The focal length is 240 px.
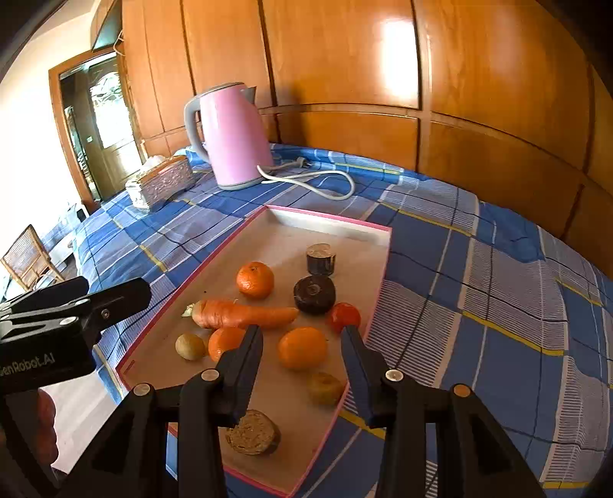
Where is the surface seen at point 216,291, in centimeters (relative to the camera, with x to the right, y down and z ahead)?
(-9.8, 2.8, 26.0)

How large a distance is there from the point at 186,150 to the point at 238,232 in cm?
78.3

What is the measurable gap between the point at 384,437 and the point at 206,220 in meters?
0.415

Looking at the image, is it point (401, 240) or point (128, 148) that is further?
point (128, 148)

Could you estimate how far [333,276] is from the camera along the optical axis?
0.265 m

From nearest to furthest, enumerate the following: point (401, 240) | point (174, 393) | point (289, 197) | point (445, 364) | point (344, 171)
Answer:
point (174, 393) → point (445, 364) → point (401, 240) → point (289, 197) → point (344, 171)

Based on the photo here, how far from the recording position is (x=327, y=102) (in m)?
0.446

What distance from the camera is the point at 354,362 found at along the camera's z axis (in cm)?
8.9

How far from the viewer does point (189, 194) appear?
531 mm

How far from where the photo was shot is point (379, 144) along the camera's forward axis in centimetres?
44.9

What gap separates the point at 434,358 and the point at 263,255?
23.2 cm

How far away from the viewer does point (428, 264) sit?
27.0 centimetres

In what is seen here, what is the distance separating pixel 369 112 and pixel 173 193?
51.5 centimetres

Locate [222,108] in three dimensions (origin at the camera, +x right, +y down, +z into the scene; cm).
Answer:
(-16.1, -32.2, 38.1)

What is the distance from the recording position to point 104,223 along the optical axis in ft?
1.769

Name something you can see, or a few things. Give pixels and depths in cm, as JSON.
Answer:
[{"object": "carrot", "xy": [241, 314], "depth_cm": 20.5}, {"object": "pink electric kettle", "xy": [230, 134], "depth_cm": 41.8}, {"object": "silver tissue box", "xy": [161, 182], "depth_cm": 49.1}, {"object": "pink-rimmed tray", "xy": [330, 218], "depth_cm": 31.1}, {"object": "small red tomato", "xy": [345, 317], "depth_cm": 19.9}]

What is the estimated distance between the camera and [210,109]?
383 mm

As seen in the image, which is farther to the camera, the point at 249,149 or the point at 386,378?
the point at 249,149
